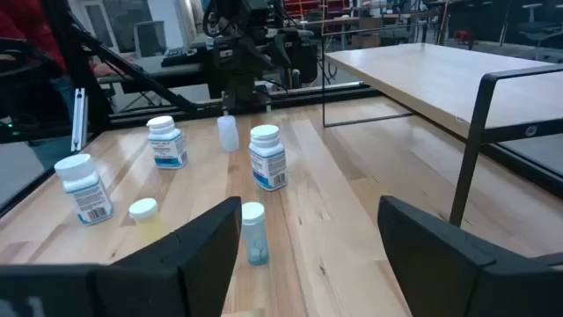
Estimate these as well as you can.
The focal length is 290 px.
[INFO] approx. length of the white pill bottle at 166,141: 9.2 cm
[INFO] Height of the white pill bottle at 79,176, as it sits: 8.5 cm
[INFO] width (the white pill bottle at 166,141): 5.1 cm
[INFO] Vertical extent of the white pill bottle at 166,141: 8.1 cm
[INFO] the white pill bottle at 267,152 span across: 4.7 cm
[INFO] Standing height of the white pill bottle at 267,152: 8.5 cm
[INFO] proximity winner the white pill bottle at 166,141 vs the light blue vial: the light blue vial
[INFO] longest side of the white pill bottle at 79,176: 9.3 cm
